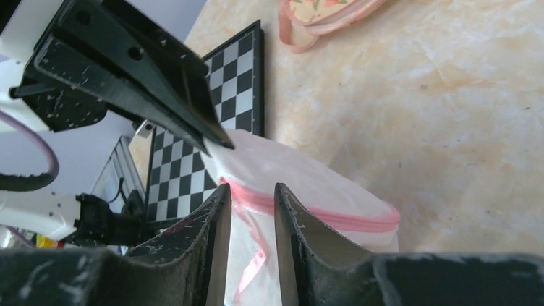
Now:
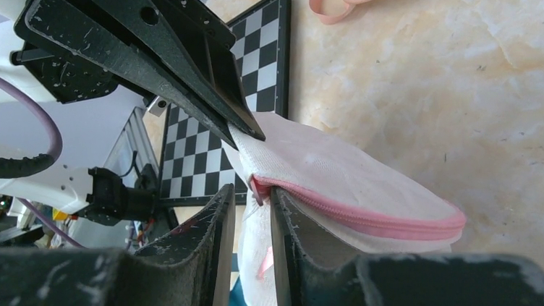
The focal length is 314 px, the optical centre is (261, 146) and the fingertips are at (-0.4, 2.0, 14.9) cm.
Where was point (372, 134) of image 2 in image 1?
[338, 149]
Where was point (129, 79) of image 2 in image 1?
[119, 106]
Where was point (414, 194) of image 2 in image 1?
[354, 195]
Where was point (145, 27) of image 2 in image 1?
[132, 62]
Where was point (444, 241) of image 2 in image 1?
[382, 234]
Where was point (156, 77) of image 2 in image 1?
[142, 102]
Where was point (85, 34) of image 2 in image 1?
[83, 71]
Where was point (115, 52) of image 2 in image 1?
[108, 84]
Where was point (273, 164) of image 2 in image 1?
[238, 168]
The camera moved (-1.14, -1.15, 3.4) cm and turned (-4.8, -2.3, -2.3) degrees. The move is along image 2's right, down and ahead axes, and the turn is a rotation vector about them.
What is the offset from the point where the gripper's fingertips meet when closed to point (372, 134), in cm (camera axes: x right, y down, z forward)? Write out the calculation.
Match in image 1: (338, 149)
Lens distortion: small
Without the rotation = (338, 149) rotated by (4.8, 2.3, 2.3) degrees = (352, 126)
Shift in x = 352 - 372 = -20 px
Pixels from centre = 352 - 261 = 91 px
Depth = (focal length * move right - pixels from centre * move ahead) / shift = (314 * (-1.14) - 91 * 3.4) / (-20) = (-357.96 - 309.4) / (-20) = -667.36 / (-20) = 33.4 cm
Right of the camera = (x - centre x) * depth / focal length = (372 - 261) * 33.4 / 314 = 11.8 cm
Down from the camera = (y - centre y) * depth / focal length = (134 - 146) * 33.4 / 314 = -1.3 cm
Offset = (right, down, depth) - fingertips = (11.8, -1.3, 33.4) - (-0.4, 2.0, 14.9) = (12.2, -3.3, 18.5) cm
Is that point where the fingertips would close? no
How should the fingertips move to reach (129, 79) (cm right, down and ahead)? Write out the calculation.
Match in image 1: (119, 106)
Lens distortion: small
Without the rotation = (119, 106) rotated by (4.8, 2.3, 2.3) degrees = (134, 74)
Shift in x = 134 - 129 = 5 px, too small to triangulate
Depth ~ 15.6 cm
Right of the camera = (x - centre x) * depth / focal length = (129 - 261) * 15.6 / 314 = -6.6 cm
Down from the camera = (y - centre y) * depth / focal length = (79 - 146) * 15.6 / 314 = -3.3 cm
Offset = (right, down, depth) - fingertips = (-6.6, -3.3, 15.6) - (-0.4, 2.0, 14.9) = (-6.2, -5.3, 0.7) cm
Is that point where the fingertips would close? no
